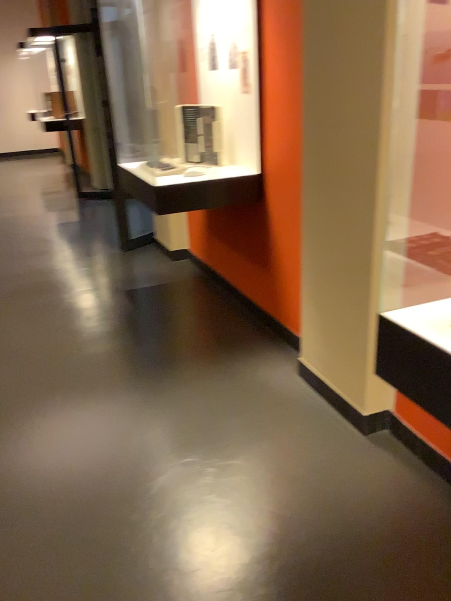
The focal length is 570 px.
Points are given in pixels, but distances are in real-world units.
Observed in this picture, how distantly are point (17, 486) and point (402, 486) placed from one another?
1406mm

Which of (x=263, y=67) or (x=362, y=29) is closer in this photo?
(x=362, y=29)

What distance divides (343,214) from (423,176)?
38cm

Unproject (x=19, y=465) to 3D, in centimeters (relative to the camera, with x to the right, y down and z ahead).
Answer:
(-81, 65, 222)

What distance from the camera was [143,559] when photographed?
5.75ft

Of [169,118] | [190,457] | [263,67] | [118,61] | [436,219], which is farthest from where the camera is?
[118,61]

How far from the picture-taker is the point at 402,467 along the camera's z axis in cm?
210

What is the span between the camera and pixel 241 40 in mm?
2875

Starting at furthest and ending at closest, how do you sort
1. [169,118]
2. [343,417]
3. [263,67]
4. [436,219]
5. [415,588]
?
[169,118]
[263,67]
[343,417]
[436,219]
[415,588]

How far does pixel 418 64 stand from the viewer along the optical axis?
43.8 inches

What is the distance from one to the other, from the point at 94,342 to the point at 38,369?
38cm

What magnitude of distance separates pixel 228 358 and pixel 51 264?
90.3 inches

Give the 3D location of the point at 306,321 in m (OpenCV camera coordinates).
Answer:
(0.35, 0.09, 2.45)

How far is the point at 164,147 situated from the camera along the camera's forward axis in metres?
3.65

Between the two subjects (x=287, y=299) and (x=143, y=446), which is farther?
(x=287, y=299)

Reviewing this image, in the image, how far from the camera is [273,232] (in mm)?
2904

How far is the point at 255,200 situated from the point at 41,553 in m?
2.02

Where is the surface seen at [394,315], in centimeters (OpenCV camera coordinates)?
(35, 3, 119)

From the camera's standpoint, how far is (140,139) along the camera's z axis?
4.66 meters

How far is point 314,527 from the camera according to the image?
185 centimetres

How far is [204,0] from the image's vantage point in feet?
10.3

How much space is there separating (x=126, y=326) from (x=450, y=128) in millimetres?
2291

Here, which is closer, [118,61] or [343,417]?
[343,417]
